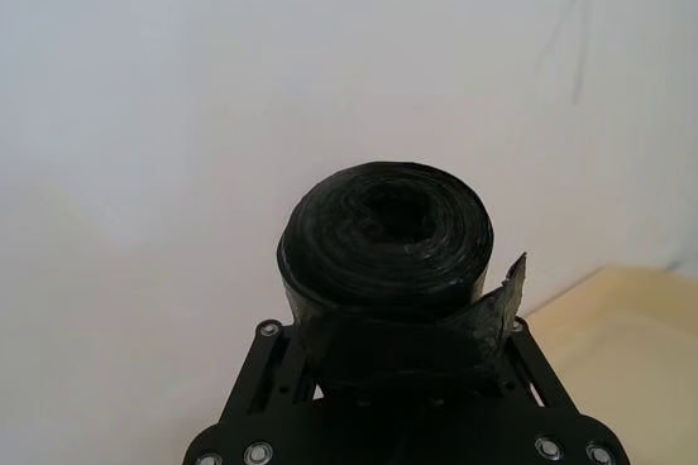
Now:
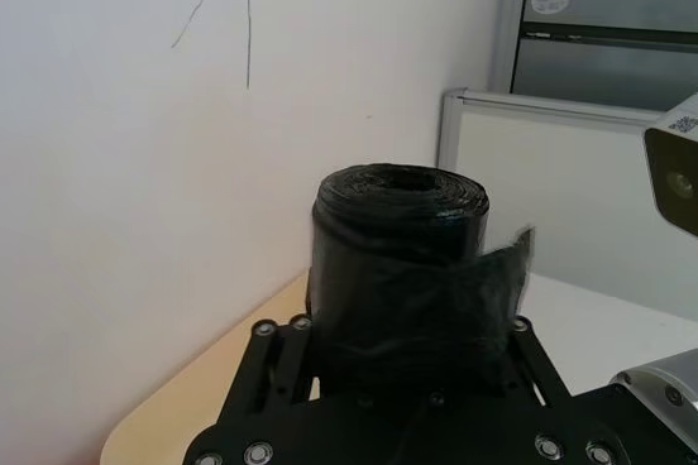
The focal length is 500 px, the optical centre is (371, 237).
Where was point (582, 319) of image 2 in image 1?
out of view
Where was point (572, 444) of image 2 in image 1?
on the gripper
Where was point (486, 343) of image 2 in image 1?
on the gripper
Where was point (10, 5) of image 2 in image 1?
[441, 64]
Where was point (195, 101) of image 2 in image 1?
[528, 124]
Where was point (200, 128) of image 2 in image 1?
[528, 145]
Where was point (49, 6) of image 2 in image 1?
[459, 62]
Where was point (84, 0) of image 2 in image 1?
[476, 56]
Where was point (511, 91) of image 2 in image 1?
out of view
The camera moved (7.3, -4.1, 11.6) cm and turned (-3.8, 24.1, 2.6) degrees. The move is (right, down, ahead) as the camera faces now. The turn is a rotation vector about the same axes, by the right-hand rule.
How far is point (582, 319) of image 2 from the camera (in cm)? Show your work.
Match in image 1: out of view, so can't triangulate
Depth by eye ≈ 67.3 cm
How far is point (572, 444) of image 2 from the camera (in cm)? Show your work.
Match in image 1: it moves with the camera, so can't triangulate
Depth by eye ≈ 10.7 cm
